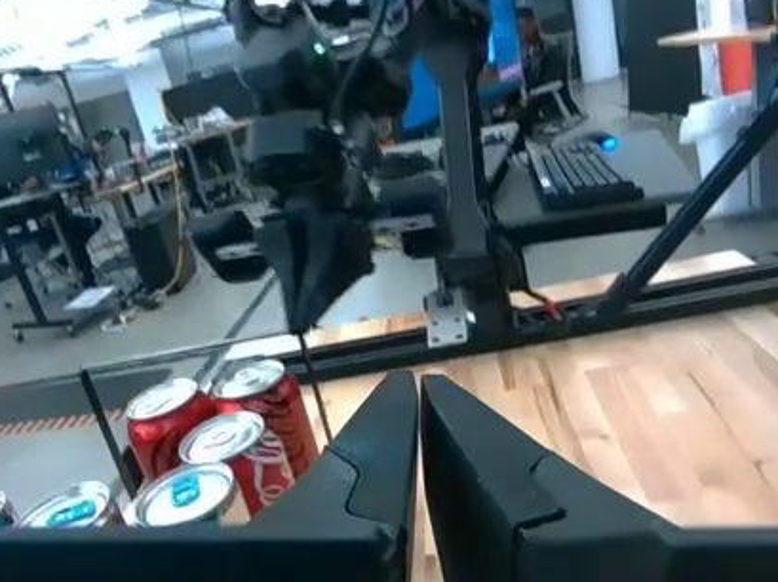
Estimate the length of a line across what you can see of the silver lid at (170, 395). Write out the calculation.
Real size ≈ 5.3 cm
Opposite edges: (126, 412), (196, 386)
Apparent size = sqrt((196 - 126)^2 + (412 - 386)^2) = 75 px
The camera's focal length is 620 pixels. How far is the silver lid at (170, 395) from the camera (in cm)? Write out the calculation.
Distance from the camera = focal length * real size / apparent size = 620 * 5.3 / 75 = 43.8 cm
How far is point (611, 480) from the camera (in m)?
0.50
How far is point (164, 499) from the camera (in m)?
0.32
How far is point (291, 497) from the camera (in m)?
0.06
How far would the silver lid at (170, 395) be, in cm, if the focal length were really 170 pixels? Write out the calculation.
Distance from the camera = focal length * real size / apparent size = 170 * 5.3 / 75 = 12.0 cm
